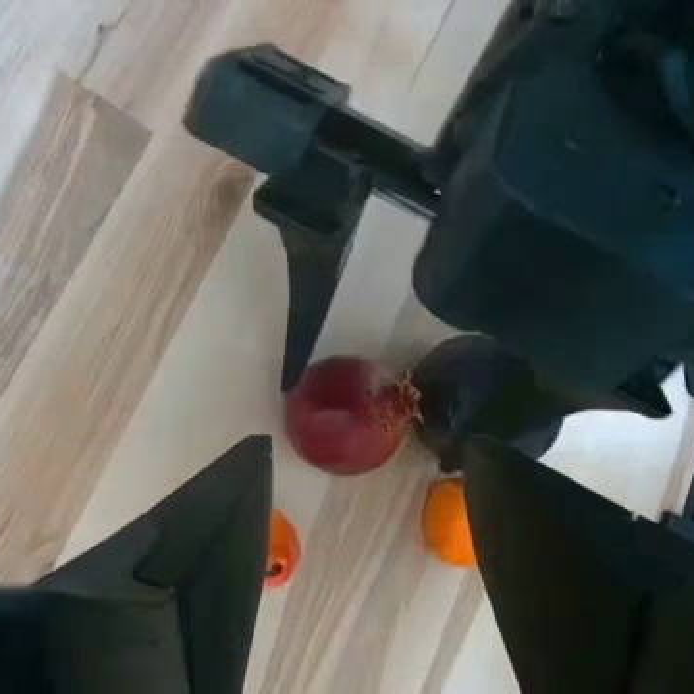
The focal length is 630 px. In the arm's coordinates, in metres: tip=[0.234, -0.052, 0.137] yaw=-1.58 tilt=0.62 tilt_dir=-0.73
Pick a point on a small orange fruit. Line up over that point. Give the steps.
Small orange fruit: pixel (444, 517)
Where the gripper would land: (184, 439)
Error right in the picture ≈ 0.112 m
Error up in the picture ≈ -0.037 m
Picture right, in the arm's axes = (cos(yaw), sin(yaw)) = (cos(-1.58), sin(-1.58)) = (-0.009, -1.000)
Picture up, in the arm's axes = (-sin(yaw), cos(yaw)) = (1.000, -0.009)
Move = error right × picture right + error up × picture up = 0.112 × (-0.009, -1.000) + (-0.037) × (1.000, -0.009) = (-0.038, -0.112) m
Target = tip + move = (0.234, -0.052) + (-0.038, -0.112) = (0.196, -0.164) m
Length of the move = √((-0.038)² + (-0.112)²) = 0.118 m
Lined up before moving (within 0.02 m)? 0.118 ≥ 0.02, so no
